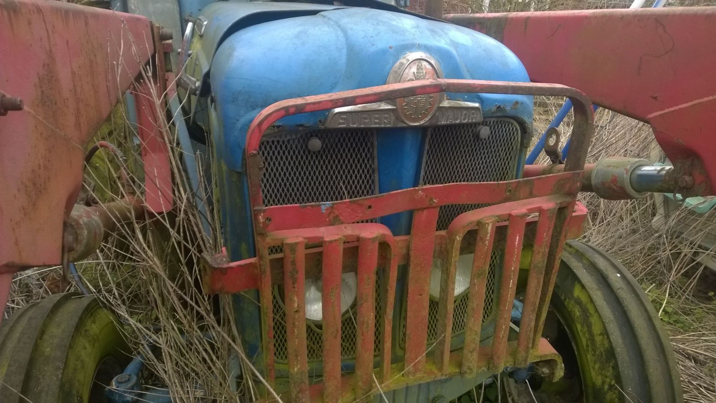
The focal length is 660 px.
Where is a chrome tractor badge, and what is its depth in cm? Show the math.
Location: (408, 105)
Opposite edges: (328, 115), (478, 103)
Size in pixels = √((478 − 328)² + (115 − 103)²) = 150 px
Real size ≈ 30.0 cm
Depth = focal length × real size / size in pixels = 660 × 30.0 / 150 = 132.0 cm
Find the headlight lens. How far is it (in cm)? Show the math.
Location: (319, 293)
Opposite edges: (305, 305), (357, 283)
Size in pixels = √((357 − 305)² + (305 − 283)²) = 56 px
Real size ≈ 12.2 cm
Depth = focal length × real size / size in pixels = 660 × 12.2 / 56 = 143.8 cm
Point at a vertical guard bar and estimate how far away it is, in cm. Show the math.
Location: (419, 286)
Opposite edges: (413, 374), (424, 209)
Size in pixels = √((424 − 413)² + (374 − 209)²) = 165 px
Real size ≈ 34.3 cm
Depth = focal length × real size / size in pixels = 660 × 34.3 / 165 = 137.2 cm
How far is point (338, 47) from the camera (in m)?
1.347
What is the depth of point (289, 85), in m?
1.314
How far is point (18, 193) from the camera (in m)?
1.038
